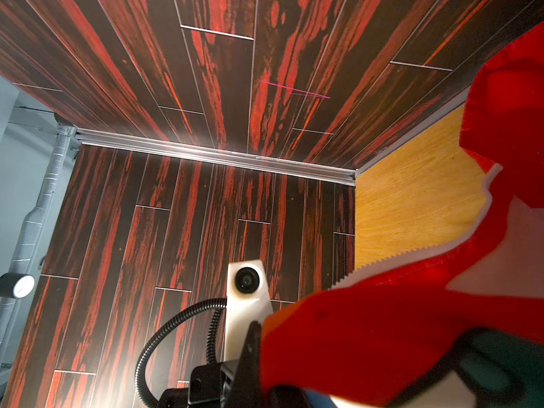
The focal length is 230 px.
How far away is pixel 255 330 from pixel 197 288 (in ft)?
2.285

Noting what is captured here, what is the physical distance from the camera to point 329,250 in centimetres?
80.1

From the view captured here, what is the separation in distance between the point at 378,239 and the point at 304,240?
248 millimetres

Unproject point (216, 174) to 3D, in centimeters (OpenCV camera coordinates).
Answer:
(-20.0, -9.7, 79.8)

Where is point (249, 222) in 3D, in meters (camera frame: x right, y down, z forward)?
(-0.079, 0.058, 0.780)

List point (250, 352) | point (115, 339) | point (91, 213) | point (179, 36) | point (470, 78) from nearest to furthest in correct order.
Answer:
point (250, 352)
point (179, 36)
point (470, 78)
point (115, 339)
point (91, 213)

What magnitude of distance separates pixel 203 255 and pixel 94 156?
0.497m

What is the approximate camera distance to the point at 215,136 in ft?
2.232

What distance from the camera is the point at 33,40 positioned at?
0.386 meters

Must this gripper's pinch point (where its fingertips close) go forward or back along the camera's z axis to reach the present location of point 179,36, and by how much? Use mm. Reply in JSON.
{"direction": "forward", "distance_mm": 262}

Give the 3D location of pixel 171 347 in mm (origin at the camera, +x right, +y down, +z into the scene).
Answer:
(-300, 398, 662)

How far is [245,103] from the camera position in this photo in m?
0.508

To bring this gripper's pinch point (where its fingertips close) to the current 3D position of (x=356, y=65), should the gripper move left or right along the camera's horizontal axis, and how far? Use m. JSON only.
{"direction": "right", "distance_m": 0.146}

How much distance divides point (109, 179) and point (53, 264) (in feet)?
0.942

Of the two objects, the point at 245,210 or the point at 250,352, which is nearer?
the point at 250,352

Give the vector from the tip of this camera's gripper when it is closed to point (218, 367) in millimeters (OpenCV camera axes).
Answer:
(-35, 64, 74)

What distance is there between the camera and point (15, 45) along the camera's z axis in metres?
0.400

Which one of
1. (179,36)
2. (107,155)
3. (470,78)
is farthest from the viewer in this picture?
(107,155)

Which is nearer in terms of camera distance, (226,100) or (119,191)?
(226,100)

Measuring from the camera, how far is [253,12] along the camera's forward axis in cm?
31.5

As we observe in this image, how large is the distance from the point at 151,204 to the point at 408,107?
75.6 cm

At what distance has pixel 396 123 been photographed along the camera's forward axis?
544 mm

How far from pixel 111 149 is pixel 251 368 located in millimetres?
920

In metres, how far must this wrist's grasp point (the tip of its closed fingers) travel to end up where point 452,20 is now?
0.431

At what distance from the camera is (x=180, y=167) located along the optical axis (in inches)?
30.92

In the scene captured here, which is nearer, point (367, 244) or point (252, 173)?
point (367, 244)

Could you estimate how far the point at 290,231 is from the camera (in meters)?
0.794
